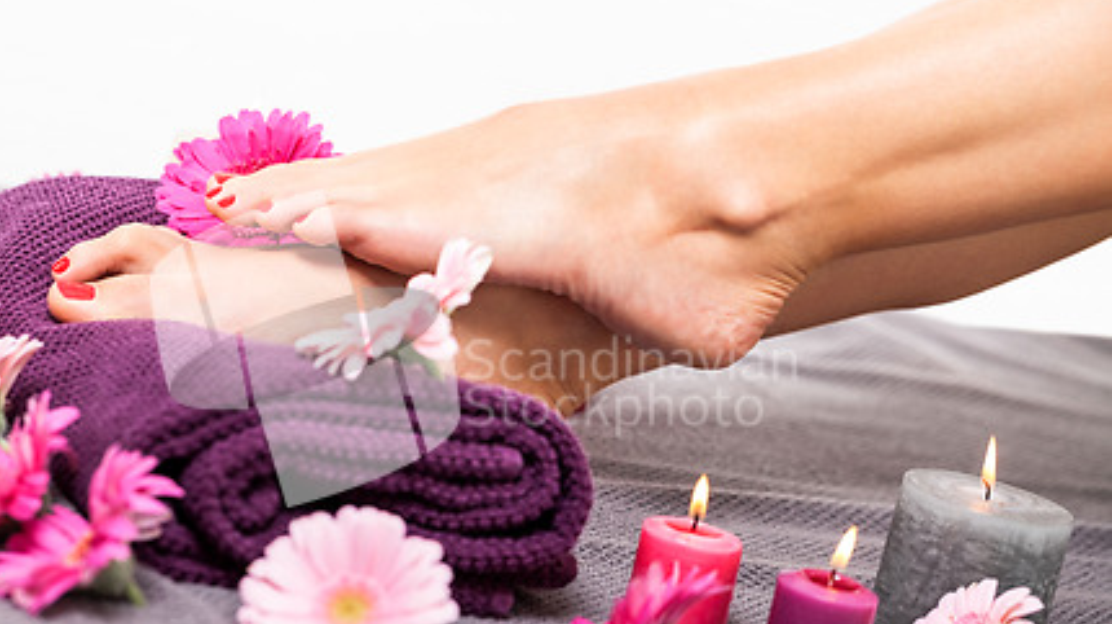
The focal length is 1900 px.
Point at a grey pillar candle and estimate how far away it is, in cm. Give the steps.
Pixel: (965, 552)
Opposite edges: (875, 581), (1069, 526)
Size in the image = √((1069 - 875)² + (581 - 526)²) = 202 px
Actual size ≈ 7.5 cm
Distance = focal length × actual size / size in the image = 1900 × 7.5 / 202 = 70.5 cm
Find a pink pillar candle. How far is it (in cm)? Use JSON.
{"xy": [691, 555], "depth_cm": 69.5}
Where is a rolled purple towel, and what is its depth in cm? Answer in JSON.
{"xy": [223, 451], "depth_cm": 64.1}
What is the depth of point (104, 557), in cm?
59.2
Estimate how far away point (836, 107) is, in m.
0.759
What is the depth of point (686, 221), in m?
0.796
